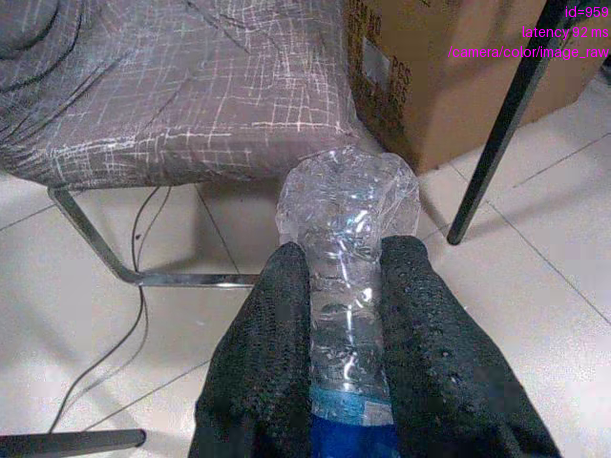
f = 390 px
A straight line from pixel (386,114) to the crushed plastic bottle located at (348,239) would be 79.2 cm long.
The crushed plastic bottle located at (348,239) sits 10.0 cm from the camera.
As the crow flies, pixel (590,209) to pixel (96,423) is 102.2 cm.
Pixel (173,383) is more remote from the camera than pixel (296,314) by 62.8 cm.
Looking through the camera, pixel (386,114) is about 83.7 cm away.
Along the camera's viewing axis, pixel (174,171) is 44.6 cm out.
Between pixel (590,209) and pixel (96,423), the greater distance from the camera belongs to pixel (590,209).
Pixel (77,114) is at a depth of 46.8 cm.
